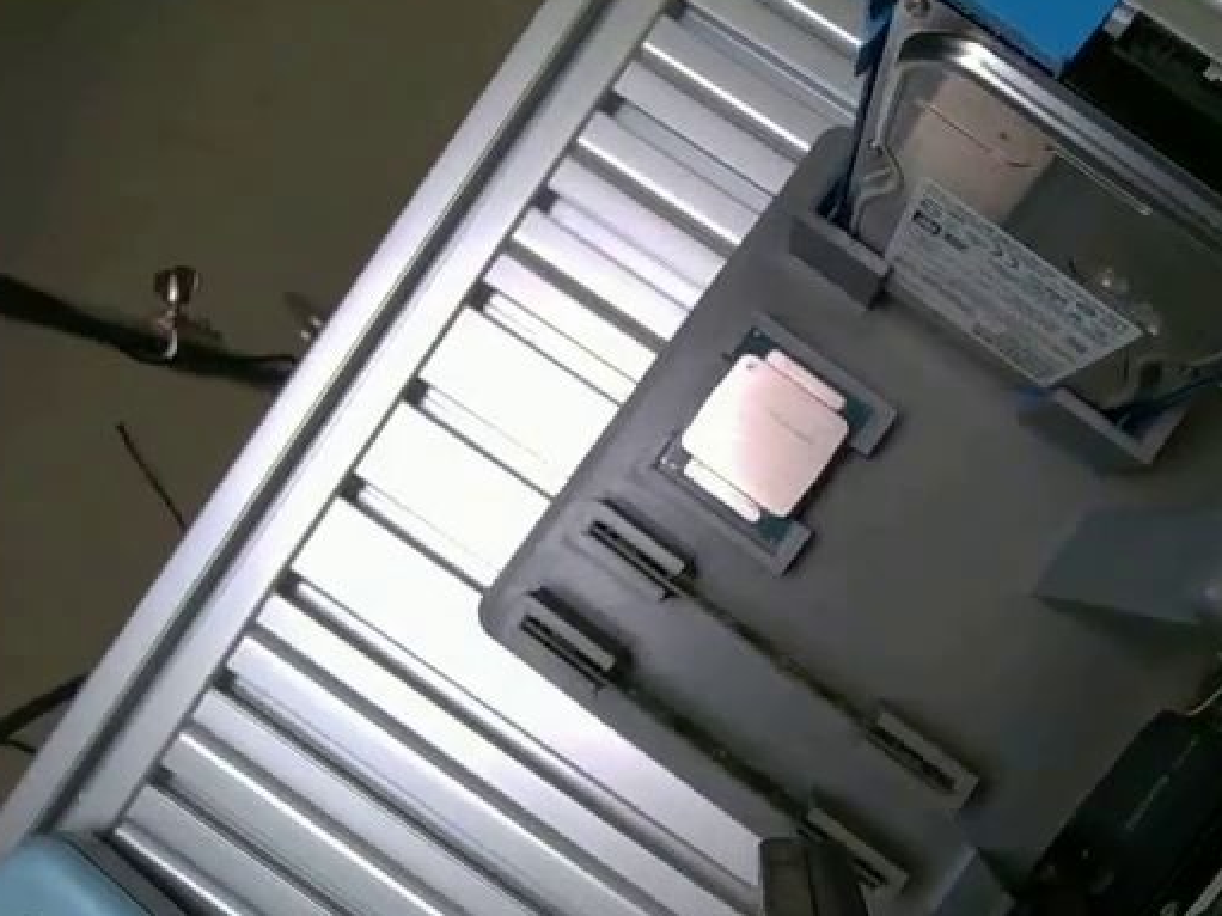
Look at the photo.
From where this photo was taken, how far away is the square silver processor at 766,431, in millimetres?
About 297 millimetres.
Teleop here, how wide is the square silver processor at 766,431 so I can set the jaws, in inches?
Close to 1.6 inches.
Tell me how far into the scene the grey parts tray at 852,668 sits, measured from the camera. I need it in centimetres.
The grey parts tray at 852,668 sits about 30.7 centimetres away.
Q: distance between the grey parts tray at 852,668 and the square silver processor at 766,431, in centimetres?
Approximately 8.2 centimetres.
